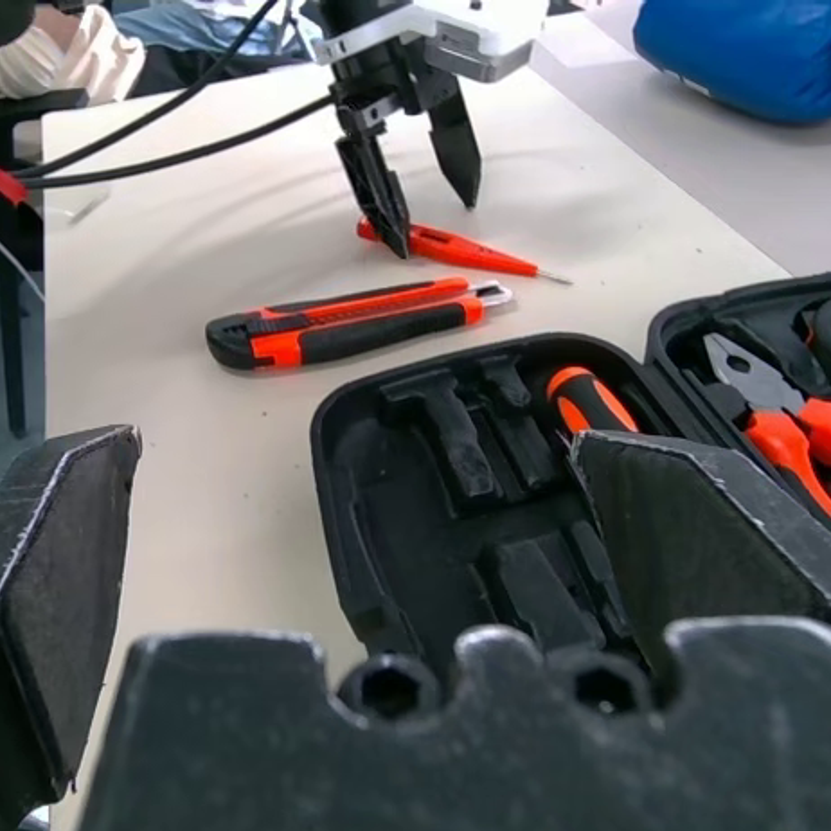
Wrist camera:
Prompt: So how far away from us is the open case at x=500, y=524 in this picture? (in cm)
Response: 27.0 cm

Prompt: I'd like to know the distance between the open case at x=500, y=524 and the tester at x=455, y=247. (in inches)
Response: 7.2 in

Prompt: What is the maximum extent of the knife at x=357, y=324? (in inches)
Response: 6.0 in

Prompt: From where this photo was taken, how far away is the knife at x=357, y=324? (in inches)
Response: 13.8 in

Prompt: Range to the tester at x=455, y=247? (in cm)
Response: 39.5 cm

